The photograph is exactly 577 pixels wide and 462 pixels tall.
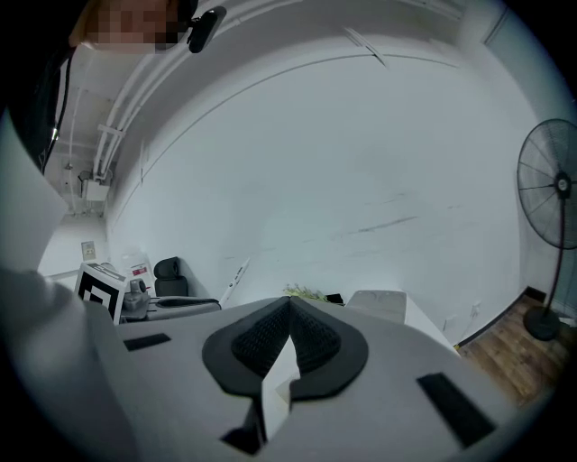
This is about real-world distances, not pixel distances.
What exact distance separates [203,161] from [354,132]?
946mm

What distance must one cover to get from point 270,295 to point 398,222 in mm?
732

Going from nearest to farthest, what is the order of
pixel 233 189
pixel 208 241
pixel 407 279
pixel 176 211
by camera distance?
pixel 407 279 < pixel 233 189 < pixel 208 241 < pixel 176 211

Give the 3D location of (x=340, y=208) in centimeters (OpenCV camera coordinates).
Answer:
(23.0, -9.6, 58.6)

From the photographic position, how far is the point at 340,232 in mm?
592

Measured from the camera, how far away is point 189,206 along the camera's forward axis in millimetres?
841

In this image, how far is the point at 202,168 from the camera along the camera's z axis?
2.607 ft

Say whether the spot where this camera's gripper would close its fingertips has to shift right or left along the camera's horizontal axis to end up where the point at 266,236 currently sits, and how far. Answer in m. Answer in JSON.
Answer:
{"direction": "left", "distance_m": 0.109}

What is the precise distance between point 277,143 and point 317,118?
25.0 centimetres

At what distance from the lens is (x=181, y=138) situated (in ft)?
2.84

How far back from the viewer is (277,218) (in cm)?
66.7

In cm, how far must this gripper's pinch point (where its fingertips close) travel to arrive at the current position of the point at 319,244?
53.4

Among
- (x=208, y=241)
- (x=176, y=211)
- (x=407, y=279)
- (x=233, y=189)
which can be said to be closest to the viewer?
(x=407, y=279)

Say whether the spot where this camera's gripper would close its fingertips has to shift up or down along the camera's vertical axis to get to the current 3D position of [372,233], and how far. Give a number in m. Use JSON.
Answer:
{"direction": "up", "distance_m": 0.040}

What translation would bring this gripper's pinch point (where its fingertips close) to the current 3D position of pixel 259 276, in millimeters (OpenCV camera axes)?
(-157, 200, 606)

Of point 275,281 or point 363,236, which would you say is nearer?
point 363,236

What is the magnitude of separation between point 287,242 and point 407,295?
2.218ft

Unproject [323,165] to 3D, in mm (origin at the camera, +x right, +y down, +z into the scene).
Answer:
(160, -304, 593)

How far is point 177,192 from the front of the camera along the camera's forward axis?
887 mm

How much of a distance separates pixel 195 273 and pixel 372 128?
142.2 centimetres

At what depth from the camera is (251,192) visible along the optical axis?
2.287ft

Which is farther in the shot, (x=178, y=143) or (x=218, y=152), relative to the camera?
(x=178, y=143)

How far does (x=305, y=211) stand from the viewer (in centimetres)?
62.9

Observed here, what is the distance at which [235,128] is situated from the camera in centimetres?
70.9

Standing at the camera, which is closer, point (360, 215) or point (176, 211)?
point (360, 215)

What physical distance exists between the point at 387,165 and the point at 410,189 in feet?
0.52

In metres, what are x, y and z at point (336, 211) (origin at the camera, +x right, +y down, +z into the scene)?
(0.214, -0.084, 0.591)
